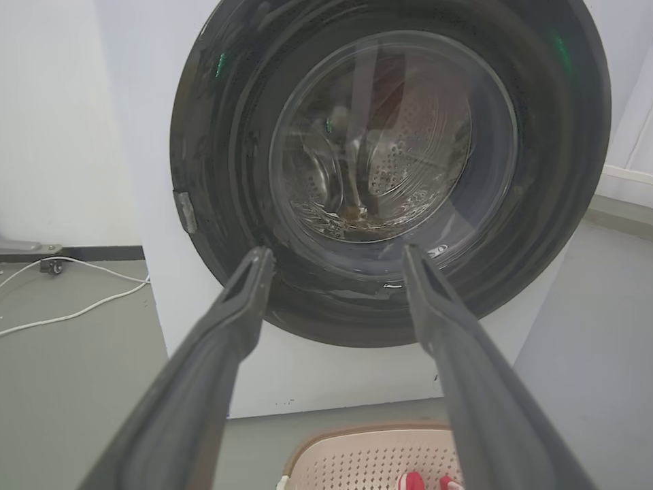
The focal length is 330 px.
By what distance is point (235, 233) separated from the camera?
39.2 cm

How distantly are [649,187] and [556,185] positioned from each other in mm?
1501

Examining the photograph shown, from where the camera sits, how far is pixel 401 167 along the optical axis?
0.45 meters

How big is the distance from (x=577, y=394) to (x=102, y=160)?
52.23 inches

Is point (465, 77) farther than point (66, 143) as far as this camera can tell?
No

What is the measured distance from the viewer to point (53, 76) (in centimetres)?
81.0

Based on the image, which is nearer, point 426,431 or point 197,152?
point 197,152

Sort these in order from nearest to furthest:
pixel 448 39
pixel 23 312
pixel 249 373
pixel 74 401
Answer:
pixel 448 39
pixel 249 373
pixel 74 401
pixel 23 312

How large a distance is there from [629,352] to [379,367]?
714mm

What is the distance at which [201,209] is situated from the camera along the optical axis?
367mm

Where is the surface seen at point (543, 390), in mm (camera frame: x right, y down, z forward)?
(470, 315, 692)

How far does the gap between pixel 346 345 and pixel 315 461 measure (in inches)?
6.33

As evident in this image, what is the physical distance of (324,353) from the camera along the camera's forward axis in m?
0.55

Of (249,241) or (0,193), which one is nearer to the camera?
(249,241)

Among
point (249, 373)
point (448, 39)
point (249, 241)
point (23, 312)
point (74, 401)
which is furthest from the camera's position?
point (23, 312)

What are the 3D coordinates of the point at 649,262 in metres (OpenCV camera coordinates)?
(1.227, 0.068, 1.160)

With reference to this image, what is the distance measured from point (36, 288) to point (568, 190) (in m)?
1.28

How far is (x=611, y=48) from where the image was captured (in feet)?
1.18

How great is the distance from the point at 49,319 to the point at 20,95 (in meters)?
0.57

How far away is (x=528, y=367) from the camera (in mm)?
751

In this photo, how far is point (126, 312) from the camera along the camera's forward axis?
89.7cm

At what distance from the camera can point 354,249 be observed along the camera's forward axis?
485mm

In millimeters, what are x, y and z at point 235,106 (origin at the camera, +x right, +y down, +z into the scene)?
(-90, -138, 331)
